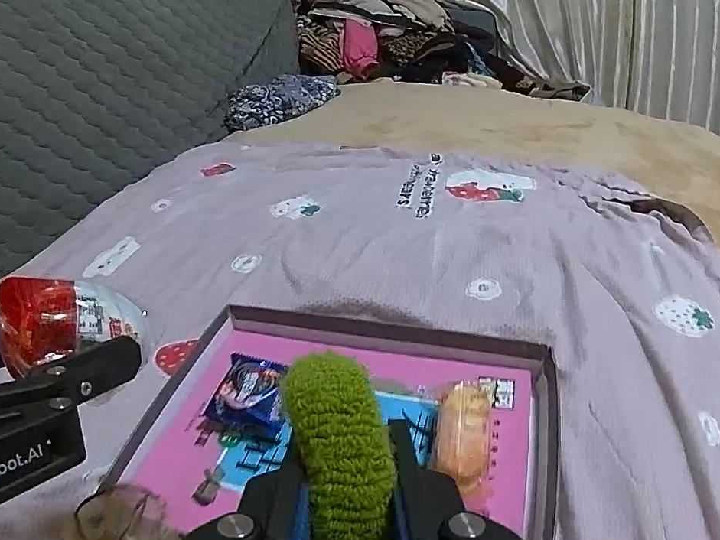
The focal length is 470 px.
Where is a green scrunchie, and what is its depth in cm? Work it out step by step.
Pixel: (329, 399)
Edge pixels: (309, 480), (393, 462)
Apparent span = √((393 - 309)² + (480 - 462)²) = 86 px
Real span ≈ 1.7 cm
Distance = focal length × real span / apparent span = 470 × 1.7 / 86 = 9.3 cm
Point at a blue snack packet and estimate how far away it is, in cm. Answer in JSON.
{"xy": [249, 395], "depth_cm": 35.8}
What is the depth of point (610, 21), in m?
1.779
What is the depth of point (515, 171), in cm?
74.2
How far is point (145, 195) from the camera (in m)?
0.732
